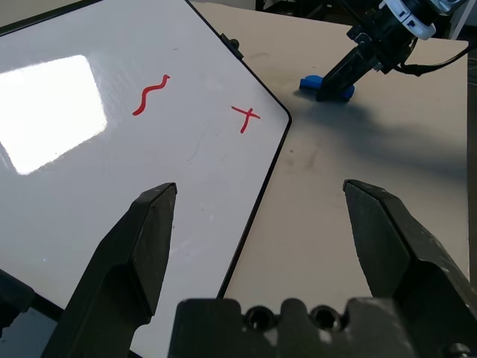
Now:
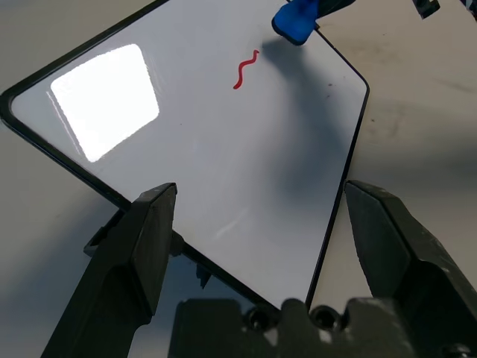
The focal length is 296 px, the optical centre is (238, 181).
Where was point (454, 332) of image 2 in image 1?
on the gripper
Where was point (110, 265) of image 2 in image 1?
on the gripper
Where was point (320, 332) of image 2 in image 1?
on the gripper
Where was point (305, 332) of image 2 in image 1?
on the gripper
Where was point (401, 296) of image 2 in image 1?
on the gripper
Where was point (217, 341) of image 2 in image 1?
on the gripper
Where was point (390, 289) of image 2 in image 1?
on the gripper
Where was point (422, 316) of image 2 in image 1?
on the gripper
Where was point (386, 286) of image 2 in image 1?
on the gripper
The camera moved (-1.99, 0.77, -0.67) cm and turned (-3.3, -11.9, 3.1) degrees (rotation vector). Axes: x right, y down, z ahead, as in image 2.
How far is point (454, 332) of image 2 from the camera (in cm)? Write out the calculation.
Match in image 1: it moves with the camera, so can't triangulate
Depth by eye ≈ 6.6 cm
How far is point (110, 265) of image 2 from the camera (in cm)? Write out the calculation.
Match in image 1: it moves with the camera, so can't triangulate
Depth by eye ≈ 8.0 cm
